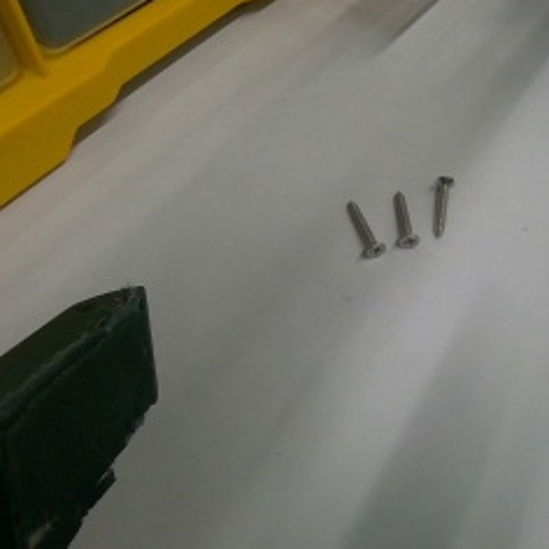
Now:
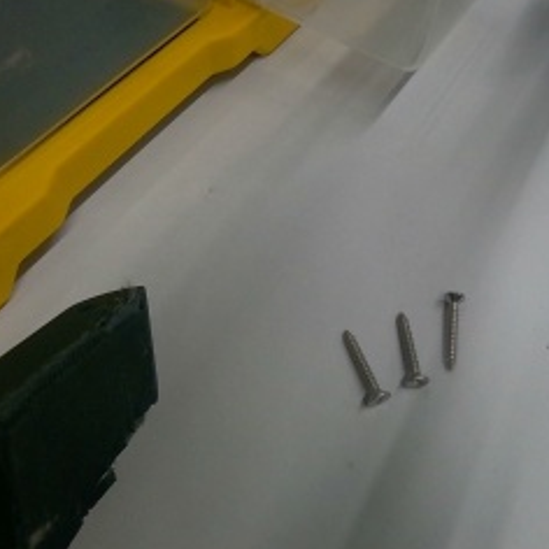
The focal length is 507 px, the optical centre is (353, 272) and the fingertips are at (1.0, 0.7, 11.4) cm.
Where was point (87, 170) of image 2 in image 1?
[137, 61]
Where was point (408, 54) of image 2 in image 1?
out of view
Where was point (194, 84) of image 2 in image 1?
[229, 6]
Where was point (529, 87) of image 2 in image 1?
[523, 33]
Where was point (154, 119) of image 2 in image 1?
[194, 29]
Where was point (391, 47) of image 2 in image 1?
out of view
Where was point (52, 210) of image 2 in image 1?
[106, 88]
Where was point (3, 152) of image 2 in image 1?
[71, 32]
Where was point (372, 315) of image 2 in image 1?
[374, 191]
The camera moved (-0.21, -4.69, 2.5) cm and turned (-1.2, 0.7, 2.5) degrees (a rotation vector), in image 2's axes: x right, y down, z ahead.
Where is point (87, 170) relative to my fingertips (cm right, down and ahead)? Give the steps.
In image 1: (137, 61)
Lens distortion: small
With the camera's turn undone = (137, 61) rotated by (1.2, -0.7, -2.5) degrees = (118, 57)
Parallax in y = 57 - 170 = -113 px
Pixels from centre = 57 - 272 = -215 px
Depth = (focal length * move down - pixels from centre * move ahead) / parallax = (507 * (-4.69) - (-215) * 2.5) / (-113) = (-2377.83 - (-537.5)) / (-113) = -1840.33 / (-113) = 16.3 cm
Right of the camera = (x - centre x) * depth / focal length = (87 - 353) * 16.3 / 507 = -8.6 cm
Down from the camera = (y - centre y) * depth / focal length = (170 - 272) * 16.3 / 507 = -3.3 cm
From the fingertips = (right, down, depth) - fingertips = (-8.6, -3.3, 16.3) - (1.0, 0.7, 11.4) = (-9.6, -4.0, 4.9) cm
Between the fingers? no
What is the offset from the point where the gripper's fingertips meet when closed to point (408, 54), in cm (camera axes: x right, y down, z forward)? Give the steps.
In image 1: out of view, so can't triangulate
Depth by eye ≈ 19.0 cm
Right of the camera = (x - centre x) * depth / focal length = (408 - 353) * 19.0 / 507 = 2.1 cm
Down from the camera = (y - centre y) * depth / focal length = (54 - 272) * 19.0 / 507 = -8.2 cm
From the fingertips = (right, down, depth) - fingertips = (2.1, -8.2, 19.0) - (1.0, 0.7, 11.4) = (1.1, -8.9, 7.6) cm
Between the fingers? no
